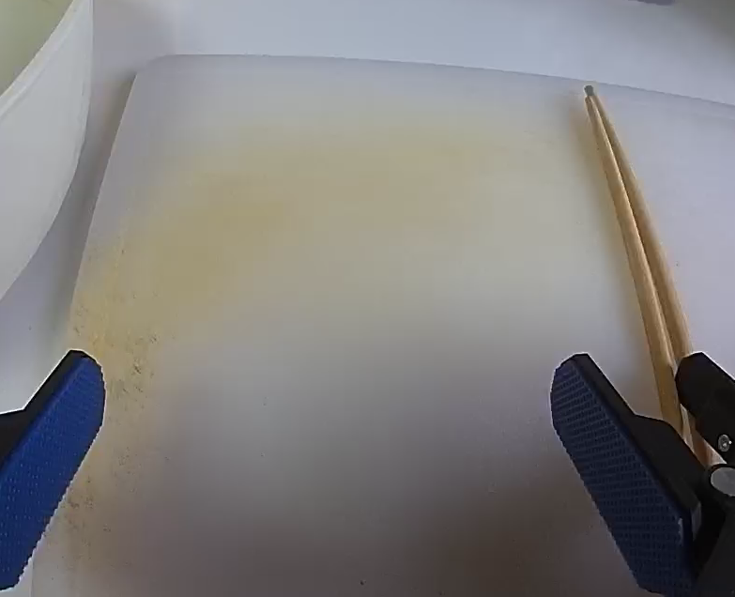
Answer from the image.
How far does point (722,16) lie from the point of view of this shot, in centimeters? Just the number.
38.8
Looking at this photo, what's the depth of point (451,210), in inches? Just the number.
8.1
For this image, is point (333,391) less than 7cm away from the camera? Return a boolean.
False
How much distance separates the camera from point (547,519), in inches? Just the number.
6.0
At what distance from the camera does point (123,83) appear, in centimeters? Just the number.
23.4
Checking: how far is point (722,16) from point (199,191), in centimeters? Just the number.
46.4
